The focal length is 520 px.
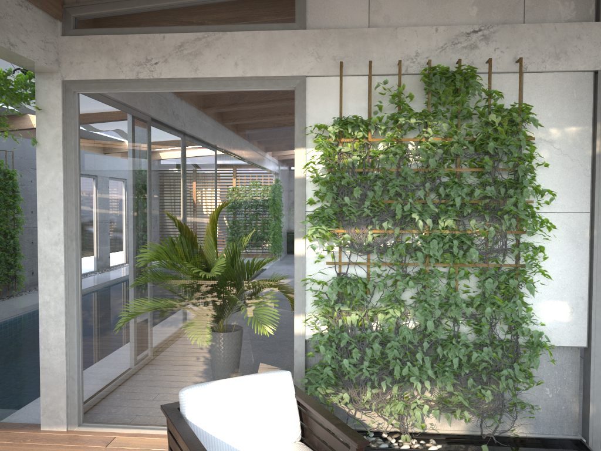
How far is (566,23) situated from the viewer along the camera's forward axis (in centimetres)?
353

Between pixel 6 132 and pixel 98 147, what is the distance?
0.61 m

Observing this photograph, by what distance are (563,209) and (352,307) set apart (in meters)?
1.62

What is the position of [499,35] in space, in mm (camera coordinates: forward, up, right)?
(3578, 1305, 1370)

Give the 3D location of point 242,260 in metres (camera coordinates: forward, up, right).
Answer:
(3.86, -0.26, -0.43)

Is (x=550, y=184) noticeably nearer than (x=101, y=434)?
Yes

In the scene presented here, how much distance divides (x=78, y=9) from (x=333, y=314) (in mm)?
2915

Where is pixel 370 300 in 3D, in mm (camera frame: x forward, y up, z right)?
(3625, -521, 489)

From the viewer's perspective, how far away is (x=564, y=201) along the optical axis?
3616 mm

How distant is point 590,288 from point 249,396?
248 centimetres

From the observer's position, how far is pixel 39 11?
11.9 feet

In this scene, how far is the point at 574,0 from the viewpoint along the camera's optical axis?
3558mm

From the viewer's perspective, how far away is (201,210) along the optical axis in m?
3.87

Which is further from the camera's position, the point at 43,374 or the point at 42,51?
the point at 43,374

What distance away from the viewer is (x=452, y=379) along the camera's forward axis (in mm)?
3529

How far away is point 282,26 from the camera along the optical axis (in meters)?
3.73

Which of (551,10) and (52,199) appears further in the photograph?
(52,199)

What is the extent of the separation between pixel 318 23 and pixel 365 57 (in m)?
0.42

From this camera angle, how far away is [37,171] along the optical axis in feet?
12.8

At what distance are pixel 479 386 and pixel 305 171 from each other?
6.19 feet

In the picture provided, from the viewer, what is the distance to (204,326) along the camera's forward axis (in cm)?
390
